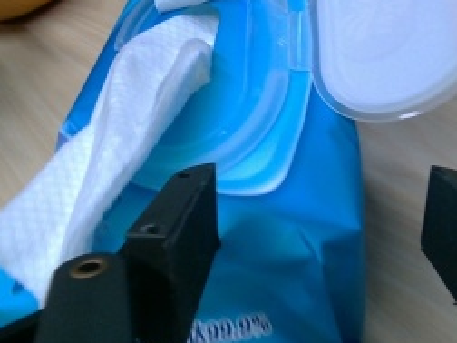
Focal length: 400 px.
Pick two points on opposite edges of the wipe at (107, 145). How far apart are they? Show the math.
Physical size ≈ 12.0 cm
Edges: (6, 271), (214, 14)
Apparent size = √((214 - 6)² + (271 - 14)²) = 331 px
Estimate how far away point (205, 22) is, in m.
0.17
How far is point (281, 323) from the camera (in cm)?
10.7
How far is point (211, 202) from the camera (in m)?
0.09
